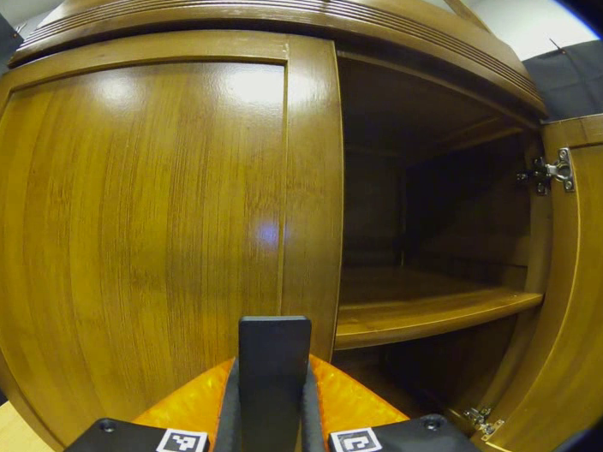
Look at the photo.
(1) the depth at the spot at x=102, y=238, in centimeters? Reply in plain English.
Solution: It's roughly 11.5 cm from the lens.
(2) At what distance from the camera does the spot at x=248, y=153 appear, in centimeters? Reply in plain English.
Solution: Maybe 13.4 cm.
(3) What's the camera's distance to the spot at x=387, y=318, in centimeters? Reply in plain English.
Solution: The spot at x=387, y=318 sits about 19.0 cm away.
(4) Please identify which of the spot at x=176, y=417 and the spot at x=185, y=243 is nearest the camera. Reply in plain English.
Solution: the spot at x=176, y=417
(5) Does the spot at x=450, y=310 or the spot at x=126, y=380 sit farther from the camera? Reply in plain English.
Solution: It's the spot at x=450, y=310.
